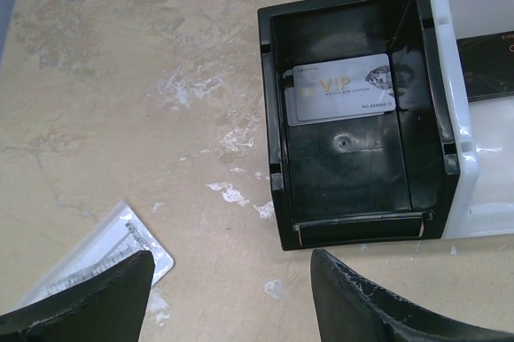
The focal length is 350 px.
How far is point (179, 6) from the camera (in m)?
0.36
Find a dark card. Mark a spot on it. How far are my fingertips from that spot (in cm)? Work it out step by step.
Where the fingertips would meet: at (230, 257), depth ~ 14.8 cm
Dark card: at (494, 59), depth ~ 28.6 cm
Forward = object depth - fingertip depth = 28.6 - 14.8 = 13.8 cm
Right of the fingertips ~ 21.4 cm
Down from the fingertips ~ -14.2 cm
Distance = sqrt(forward**2 + right**2 + down**2) = sqrt(13.8**2 + 21.4**2 + (-14.2)**2) = 29.2 cm
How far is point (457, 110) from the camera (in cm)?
21.8
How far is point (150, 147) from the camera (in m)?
0.34
